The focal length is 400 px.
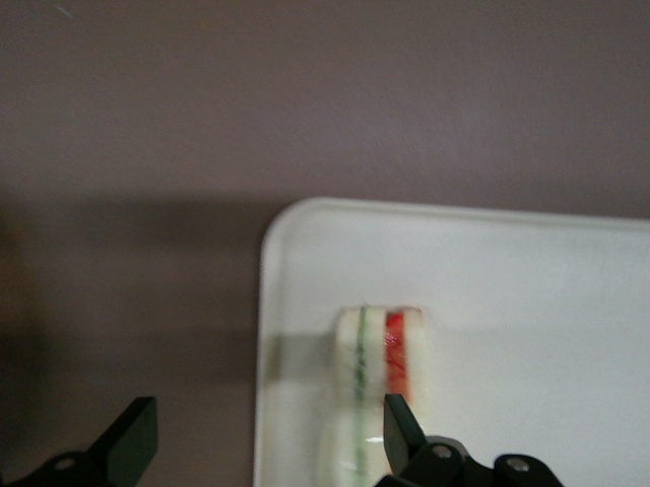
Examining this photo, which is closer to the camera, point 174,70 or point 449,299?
point 174,70

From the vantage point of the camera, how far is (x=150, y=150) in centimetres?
22.3

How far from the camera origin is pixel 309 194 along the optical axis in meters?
0.23

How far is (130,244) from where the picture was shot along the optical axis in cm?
23.3

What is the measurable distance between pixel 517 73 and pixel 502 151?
44 mm

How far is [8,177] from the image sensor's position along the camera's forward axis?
0.22 meters

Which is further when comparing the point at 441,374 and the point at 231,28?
the point at 441,374

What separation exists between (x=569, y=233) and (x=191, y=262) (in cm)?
22.9

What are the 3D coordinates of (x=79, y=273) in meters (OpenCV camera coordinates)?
(-0.148, 0.015, 0.234)

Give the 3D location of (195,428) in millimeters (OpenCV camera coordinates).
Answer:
(-86, 117, 255)

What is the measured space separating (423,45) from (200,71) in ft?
0.41

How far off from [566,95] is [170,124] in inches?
8.94

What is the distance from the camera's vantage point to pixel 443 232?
23.5cm

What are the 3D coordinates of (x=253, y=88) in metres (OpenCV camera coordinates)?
(-0.042, -0.089, 0.220)

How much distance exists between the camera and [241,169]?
0.745 feet

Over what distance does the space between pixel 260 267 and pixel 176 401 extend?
105mm

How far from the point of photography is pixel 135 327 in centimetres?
24.2

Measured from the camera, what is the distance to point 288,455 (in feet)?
0.84

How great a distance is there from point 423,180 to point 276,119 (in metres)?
0.09

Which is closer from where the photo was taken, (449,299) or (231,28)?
(231,28)

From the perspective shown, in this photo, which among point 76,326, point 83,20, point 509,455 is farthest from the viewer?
point 76,326

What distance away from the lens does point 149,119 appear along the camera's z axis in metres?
0.22

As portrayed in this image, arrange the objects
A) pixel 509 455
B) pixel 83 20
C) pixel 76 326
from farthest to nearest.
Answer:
pixel 76 326 > pixel 83 20 > pixel 509 455
